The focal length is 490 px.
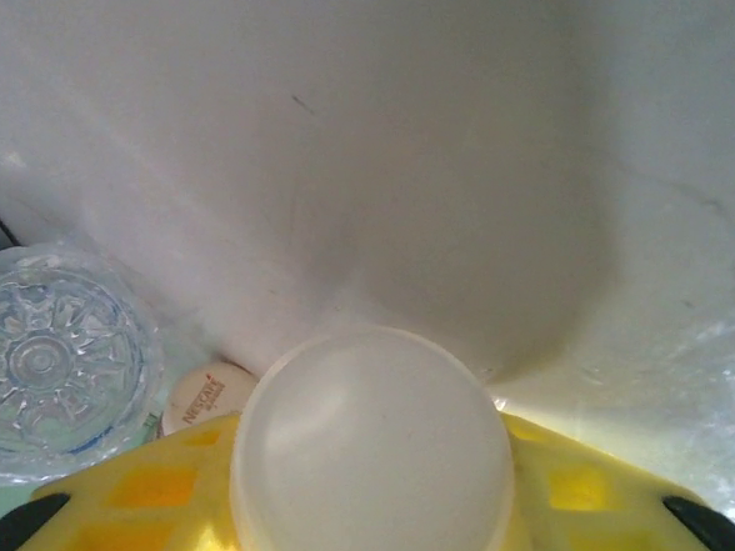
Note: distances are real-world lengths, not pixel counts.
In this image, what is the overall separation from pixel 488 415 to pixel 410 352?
1.4 cm

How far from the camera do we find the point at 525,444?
7.8cm

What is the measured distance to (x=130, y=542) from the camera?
0.183 ft

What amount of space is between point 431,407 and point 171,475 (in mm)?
38

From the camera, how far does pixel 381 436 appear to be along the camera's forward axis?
2.56 inches

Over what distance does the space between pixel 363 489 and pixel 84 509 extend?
0.04 meters

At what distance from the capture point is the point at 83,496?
63mm

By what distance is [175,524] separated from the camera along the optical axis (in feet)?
0.19

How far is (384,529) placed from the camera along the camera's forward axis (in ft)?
0.20

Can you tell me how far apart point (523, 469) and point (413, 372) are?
0.071ft

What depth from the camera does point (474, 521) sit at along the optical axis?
62 mm

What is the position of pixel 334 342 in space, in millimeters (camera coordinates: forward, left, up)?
(74, 5, -10)

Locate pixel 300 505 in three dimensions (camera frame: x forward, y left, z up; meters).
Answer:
(0.060, 0.008, -0.028)

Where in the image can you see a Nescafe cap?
(204,397)

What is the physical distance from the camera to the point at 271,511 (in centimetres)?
6.2
